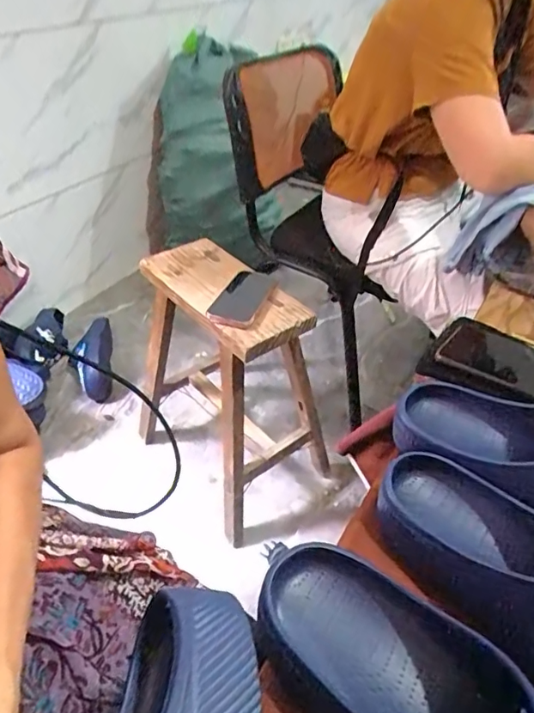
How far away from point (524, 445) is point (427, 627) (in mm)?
203

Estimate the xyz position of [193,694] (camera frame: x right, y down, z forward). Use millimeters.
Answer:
(-34, 158, 238)

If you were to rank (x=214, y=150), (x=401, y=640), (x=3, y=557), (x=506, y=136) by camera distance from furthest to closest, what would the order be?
(x=214, y=150)
(x=506, y=136)
(x=401, y=640)
(x=3, y=557)

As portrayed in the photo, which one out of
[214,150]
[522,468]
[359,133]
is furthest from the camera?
[214,150]

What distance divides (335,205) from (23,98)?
39.59 inches

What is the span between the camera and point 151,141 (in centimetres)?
188.6

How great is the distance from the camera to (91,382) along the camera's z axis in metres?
1.51

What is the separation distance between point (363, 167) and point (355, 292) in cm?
28.4

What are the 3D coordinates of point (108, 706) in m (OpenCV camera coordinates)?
(-0.126, 0.278, 0.406)

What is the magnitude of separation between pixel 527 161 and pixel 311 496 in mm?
833

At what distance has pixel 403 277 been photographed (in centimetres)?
104.8

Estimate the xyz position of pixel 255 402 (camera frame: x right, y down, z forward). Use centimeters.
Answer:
(-3.4, 13.4, 148.8)

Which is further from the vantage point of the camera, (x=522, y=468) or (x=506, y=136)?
(x=506, y=136)

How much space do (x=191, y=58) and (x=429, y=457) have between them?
192.4 cm

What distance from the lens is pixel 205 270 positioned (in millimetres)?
1048

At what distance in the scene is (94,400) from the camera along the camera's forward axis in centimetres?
147.1

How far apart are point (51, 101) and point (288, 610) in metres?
1.66

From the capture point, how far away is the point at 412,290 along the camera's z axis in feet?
3.43

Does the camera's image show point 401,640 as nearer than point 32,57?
Yes

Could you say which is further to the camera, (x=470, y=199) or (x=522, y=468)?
(x=470, y=199)

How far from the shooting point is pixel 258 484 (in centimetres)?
125.8

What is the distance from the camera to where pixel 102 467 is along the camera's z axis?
1370mm

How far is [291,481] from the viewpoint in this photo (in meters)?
1.26
